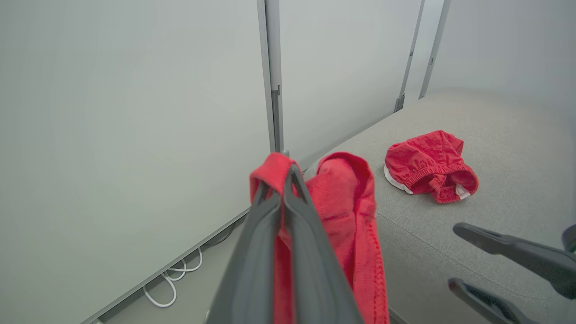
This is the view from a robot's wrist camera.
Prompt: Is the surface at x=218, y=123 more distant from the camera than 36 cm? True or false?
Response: true

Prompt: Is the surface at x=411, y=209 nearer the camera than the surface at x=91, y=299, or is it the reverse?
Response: the surface at x=411, y=209

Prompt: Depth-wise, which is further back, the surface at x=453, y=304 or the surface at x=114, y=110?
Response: the surface at x=114, y=110

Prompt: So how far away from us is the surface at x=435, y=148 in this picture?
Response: 46.3 cm

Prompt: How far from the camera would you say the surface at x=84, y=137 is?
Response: 41.6 cm

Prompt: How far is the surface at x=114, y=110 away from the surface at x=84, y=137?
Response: 7.6 cm

